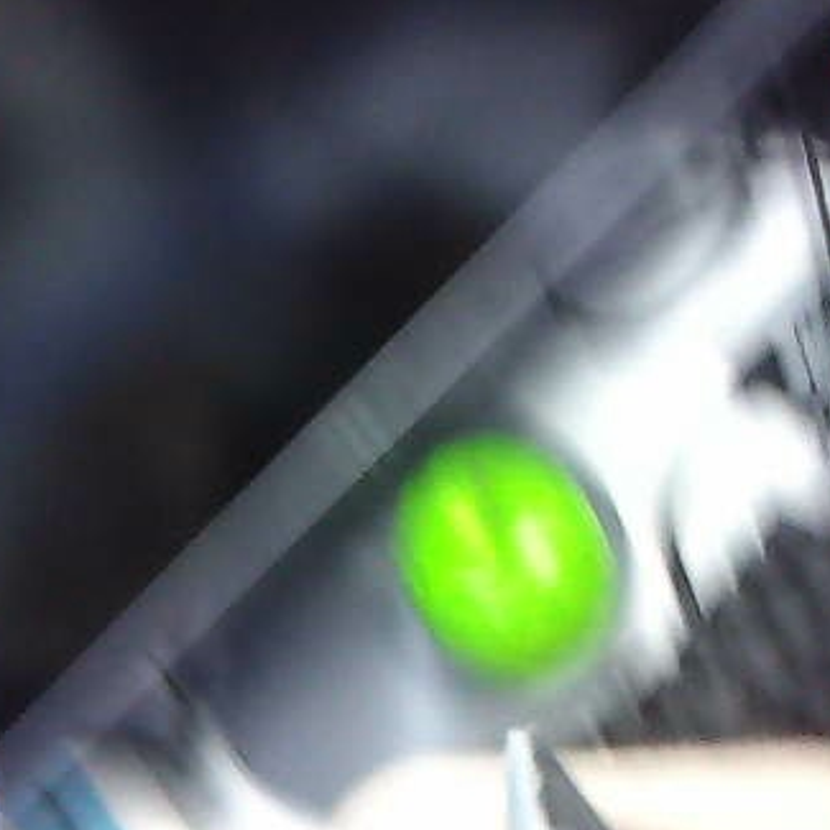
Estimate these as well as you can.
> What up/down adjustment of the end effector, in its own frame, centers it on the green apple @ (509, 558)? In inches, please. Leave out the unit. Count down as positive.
8.8
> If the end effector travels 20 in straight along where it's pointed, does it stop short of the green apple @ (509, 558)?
No.
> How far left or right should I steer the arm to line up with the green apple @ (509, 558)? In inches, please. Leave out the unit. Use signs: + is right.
2.6
